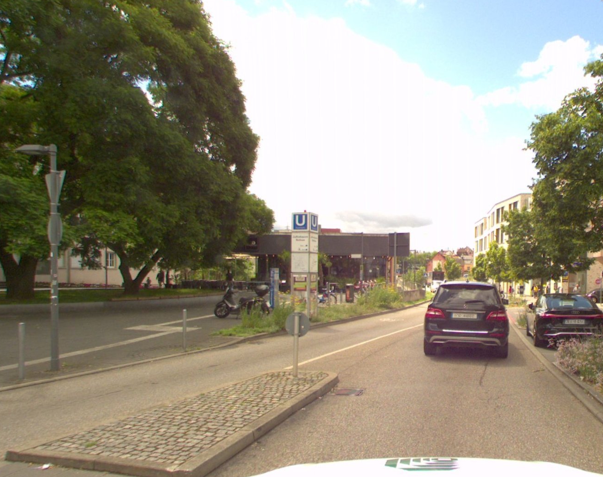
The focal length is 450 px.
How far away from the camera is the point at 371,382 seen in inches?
277

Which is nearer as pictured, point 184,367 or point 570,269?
point 184,367

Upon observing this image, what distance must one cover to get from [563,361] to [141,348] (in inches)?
371

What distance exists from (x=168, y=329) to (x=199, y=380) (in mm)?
6972

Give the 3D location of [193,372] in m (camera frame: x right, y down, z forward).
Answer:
(-1.85, 2.43, 8.69)

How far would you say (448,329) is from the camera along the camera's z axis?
8.81m

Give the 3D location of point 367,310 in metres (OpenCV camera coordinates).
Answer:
(3.21, 3.37, 20.91)

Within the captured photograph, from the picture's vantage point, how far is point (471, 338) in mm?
8450

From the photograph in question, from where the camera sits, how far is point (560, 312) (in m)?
9.99

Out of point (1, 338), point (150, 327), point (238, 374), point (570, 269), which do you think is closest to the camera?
point (238, 374)

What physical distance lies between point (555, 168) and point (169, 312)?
647 inches

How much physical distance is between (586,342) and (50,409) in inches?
317

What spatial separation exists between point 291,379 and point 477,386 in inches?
114

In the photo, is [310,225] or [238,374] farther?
[310,225]

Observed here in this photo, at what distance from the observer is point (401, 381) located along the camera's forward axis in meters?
6.98

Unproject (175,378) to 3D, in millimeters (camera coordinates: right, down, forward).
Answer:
(-2044, 2397, 8256)

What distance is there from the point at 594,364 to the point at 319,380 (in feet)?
14.6

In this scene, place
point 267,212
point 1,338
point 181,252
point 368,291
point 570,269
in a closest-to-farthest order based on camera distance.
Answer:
point 1,338, point 570,269, point 181,252, point 368,291, point 267,212

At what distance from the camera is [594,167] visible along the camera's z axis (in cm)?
568

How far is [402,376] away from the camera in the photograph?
734 cm

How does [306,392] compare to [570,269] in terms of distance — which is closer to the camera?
[306,392]

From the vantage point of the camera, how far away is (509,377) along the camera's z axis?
6.91 metres

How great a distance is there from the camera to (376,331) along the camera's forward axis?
47.8ft
